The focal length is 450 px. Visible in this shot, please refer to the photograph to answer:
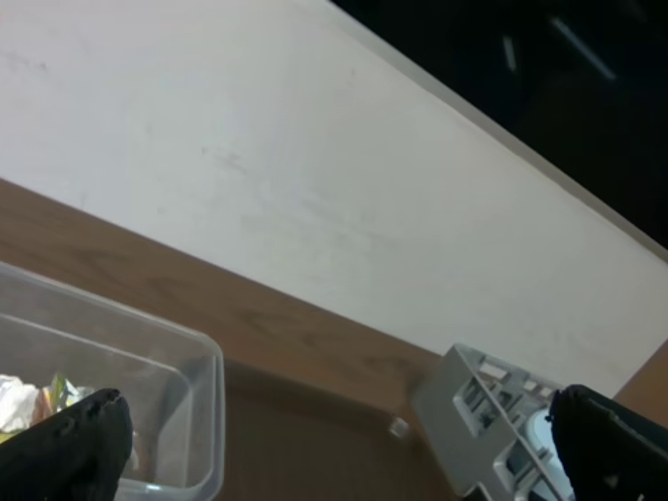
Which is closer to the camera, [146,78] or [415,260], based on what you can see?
[146,78]

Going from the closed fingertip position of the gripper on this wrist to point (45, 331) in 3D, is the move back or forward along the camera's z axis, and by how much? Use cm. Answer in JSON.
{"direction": "forward", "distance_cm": 19.7}

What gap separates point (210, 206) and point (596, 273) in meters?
0.697

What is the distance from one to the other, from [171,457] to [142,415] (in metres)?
0.060

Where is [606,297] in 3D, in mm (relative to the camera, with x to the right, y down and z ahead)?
(527, 90, 865)

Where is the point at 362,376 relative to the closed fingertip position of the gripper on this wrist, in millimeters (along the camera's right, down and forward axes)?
(38, 134, 508)

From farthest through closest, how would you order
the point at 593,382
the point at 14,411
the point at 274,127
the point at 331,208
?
the point at 593,382 → the point at 331,208 → the point at 274,127 → the point at 14,411

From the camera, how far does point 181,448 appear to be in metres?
0.279

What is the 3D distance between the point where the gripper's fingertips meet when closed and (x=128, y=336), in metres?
0.253

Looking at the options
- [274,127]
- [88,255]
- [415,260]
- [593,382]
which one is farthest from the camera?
[593,382]

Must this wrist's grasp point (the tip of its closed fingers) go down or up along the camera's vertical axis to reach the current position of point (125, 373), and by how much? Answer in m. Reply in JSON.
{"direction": "down", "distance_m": 0.053}

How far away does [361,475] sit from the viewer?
433mm

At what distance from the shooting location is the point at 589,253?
2.648ft

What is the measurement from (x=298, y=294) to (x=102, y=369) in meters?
0.403

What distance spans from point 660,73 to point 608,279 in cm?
36.8

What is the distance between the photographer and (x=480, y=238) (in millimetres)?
736

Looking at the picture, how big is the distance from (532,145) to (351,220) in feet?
1.097

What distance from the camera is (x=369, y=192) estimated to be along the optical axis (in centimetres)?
65.6

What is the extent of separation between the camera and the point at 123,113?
0.540 metres

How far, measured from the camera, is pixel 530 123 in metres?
0.722

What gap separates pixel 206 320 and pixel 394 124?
0.356 metres

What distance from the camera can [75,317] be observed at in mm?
292

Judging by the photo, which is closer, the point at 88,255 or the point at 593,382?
the point at 88,255

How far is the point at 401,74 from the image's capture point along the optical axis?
1.949 feet

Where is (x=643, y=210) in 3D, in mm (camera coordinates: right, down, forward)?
(597, -76, 857)

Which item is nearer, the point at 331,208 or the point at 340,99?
the point at 340,99

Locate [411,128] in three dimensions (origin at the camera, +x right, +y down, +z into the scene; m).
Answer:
(0.108, -0.169, 0.628)
